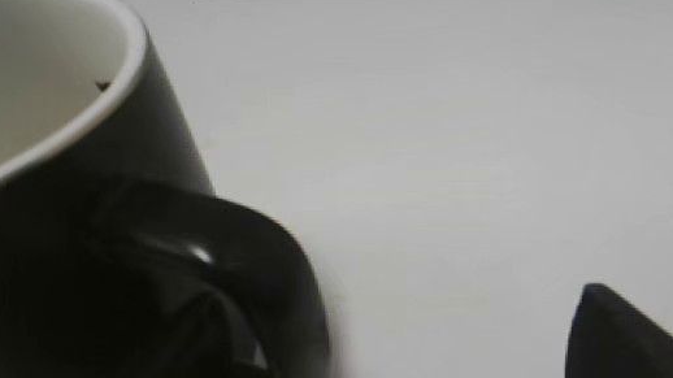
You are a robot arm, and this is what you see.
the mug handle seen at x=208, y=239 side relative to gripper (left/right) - left
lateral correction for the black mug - left
